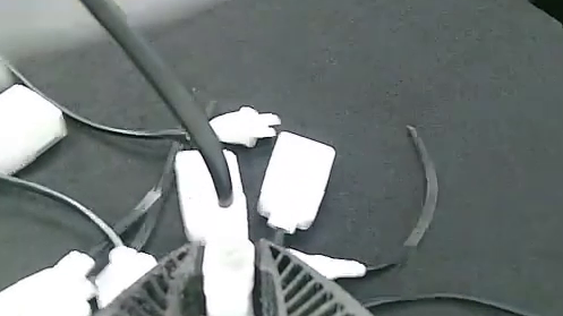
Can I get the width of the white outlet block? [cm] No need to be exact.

Around 3 centimetres

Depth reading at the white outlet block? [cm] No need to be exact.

Around 28 centimetres

